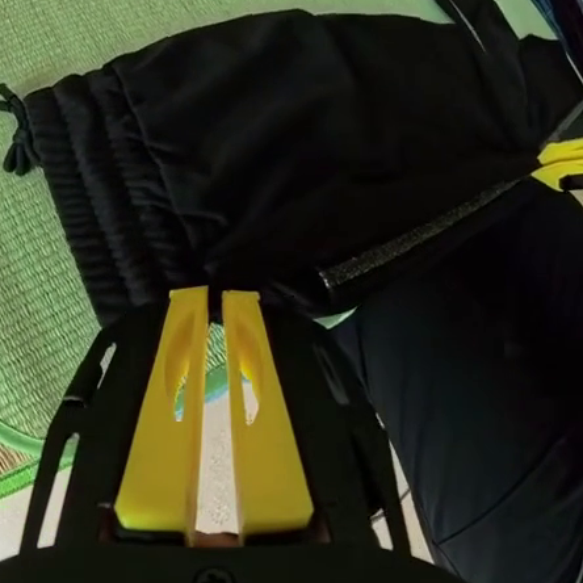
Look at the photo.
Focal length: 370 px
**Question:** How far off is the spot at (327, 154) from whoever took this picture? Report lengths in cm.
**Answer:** ~28.4 cm.

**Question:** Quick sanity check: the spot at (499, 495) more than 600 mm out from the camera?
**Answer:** No.

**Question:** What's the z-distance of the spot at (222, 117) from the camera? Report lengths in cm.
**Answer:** ~25.2 cm.

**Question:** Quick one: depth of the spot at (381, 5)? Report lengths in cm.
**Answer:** ~38.2 cm.

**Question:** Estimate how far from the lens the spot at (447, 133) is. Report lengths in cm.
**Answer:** ~35.2 cm.

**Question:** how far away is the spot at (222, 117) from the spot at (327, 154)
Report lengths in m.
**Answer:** ~0.086 m.

